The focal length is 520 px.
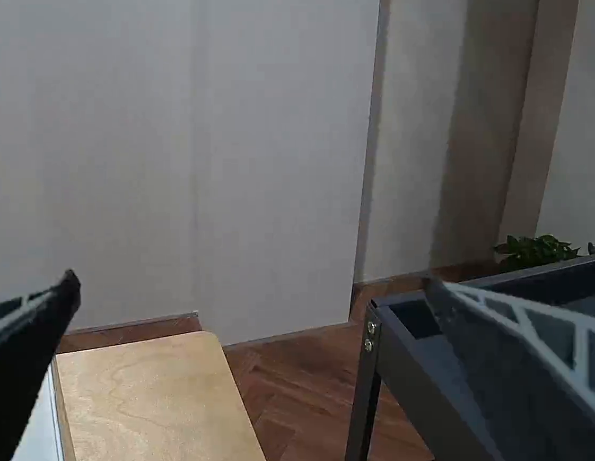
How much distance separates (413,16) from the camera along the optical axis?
1636 mm

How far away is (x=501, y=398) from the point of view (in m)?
0.096

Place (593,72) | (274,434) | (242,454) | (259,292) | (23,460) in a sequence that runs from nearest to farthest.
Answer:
1. (23,460)
2. (242,454)
3. (274,434)
4. (259,292)
5. (593,72)

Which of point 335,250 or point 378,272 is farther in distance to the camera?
point 378,272

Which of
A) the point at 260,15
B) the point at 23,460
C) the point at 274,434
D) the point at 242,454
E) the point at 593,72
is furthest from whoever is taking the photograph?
the point at 593,72

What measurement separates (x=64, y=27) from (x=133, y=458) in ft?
3.947

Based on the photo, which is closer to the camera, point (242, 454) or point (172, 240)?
point (242, 454)

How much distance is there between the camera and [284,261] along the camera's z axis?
1642mm

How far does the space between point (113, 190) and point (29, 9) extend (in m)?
0.576

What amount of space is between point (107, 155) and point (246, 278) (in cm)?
56.7

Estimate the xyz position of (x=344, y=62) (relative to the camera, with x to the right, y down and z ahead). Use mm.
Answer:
(140, -464, 1413)

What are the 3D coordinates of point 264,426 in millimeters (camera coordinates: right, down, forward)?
(-86, 529, 1428)

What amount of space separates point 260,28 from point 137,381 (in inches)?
39.92

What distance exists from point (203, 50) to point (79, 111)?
418 millimetres

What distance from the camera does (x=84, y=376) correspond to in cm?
52.6

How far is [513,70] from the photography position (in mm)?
1887

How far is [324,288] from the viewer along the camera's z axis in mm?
1750

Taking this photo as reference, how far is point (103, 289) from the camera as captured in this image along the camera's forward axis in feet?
5.509

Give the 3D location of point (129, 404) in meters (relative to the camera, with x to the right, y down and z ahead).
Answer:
(-0.161, 0.171, 0.503)

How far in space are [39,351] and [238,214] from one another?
4.653ft

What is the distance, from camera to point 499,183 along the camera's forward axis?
6.912 feet

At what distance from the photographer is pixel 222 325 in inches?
65.52

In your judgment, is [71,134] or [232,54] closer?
[232,54]
